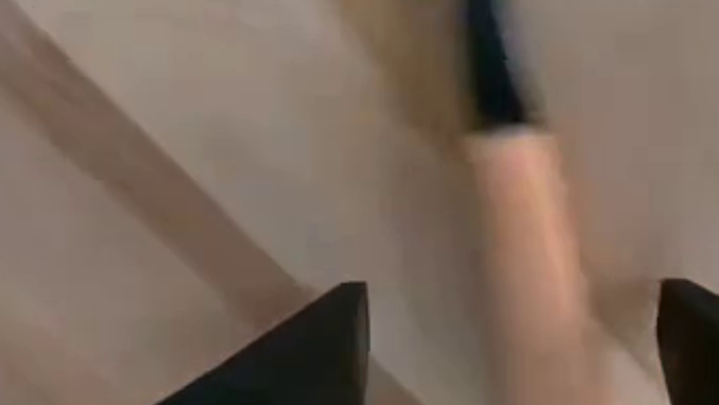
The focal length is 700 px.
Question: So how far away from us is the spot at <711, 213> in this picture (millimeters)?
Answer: 107

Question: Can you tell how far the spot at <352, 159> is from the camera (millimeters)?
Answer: 114

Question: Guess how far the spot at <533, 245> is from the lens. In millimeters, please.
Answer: 109

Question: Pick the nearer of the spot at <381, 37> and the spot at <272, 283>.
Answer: spot at <381, 37>

